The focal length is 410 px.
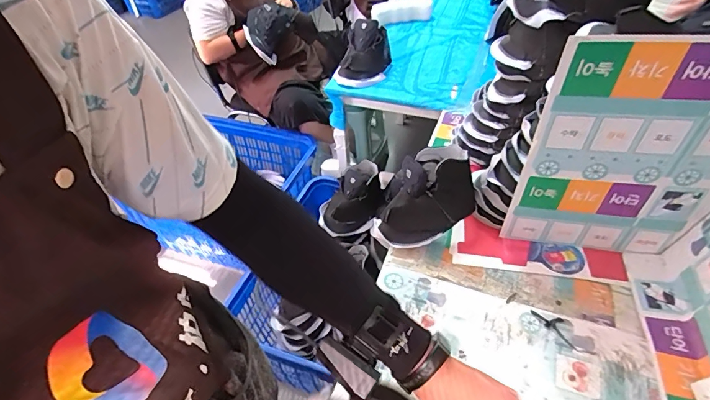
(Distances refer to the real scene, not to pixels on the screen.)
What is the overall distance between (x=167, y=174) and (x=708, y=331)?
0.865 meters

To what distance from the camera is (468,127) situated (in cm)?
111.1

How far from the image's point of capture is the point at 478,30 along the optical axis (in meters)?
1.672

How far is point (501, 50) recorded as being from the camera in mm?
990

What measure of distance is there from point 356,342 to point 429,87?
3.713 feet

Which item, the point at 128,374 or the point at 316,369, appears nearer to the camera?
the point at 128,374

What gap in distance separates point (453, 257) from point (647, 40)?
50.0 centimetres

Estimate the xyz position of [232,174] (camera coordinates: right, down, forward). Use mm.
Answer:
(-112, -24, 374)

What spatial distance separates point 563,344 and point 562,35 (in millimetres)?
591

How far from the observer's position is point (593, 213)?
0.808m

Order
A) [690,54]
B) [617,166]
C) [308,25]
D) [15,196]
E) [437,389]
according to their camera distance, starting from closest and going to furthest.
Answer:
[15,196]
[437,389]
[690,54]
[617,166]
[308,25]

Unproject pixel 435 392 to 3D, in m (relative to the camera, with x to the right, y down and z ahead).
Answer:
(0.082, 0.194, 0.414)

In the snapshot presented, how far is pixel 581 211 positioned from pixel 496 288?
226 millimetres

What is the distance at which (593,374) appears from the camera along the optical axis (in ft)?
2.239

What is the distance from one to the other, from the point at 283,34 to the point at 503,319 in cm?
146.8

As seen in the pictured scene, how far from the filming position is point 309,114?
1.696m

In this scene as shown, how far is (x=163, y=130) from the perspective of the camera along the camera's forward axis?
0.321 metres

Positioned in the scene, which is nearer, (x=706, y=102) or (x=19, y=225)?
(x=19, y=225)

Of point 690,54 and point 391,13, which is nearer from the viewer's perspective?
point 690,54

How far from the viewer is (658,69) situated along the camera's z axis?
0.577 meters

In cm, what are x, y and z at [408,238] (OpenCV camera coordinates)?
(11.7, 8.4, 90.6)

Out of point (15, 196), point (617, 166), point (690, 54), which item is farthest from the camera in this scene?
point (617, 166)

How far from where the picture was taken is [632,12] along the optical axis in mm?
642
